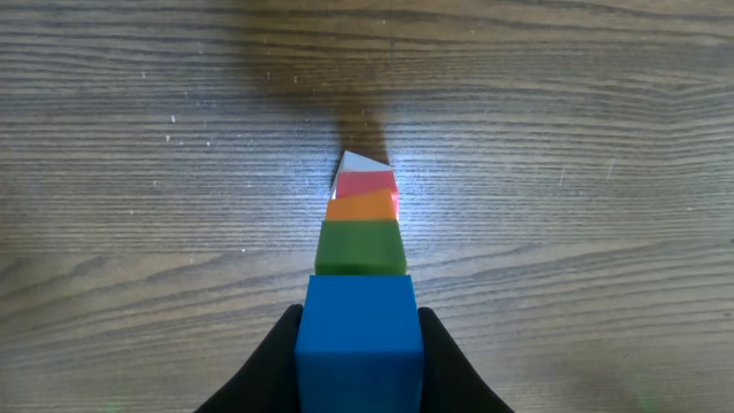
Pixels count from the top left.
* **sensor-to-surface at (579, 181) distance:** 21 cm.
* **distance from the surface at (622, 255) to the surface at (590, 317):** 5 cm.
* **distance to the surface at (687, 337) minus distance to the surface at (399, 158):** 6 cm.
* **the surface at (530, 320) distance from viewpoint:** 25 cm.
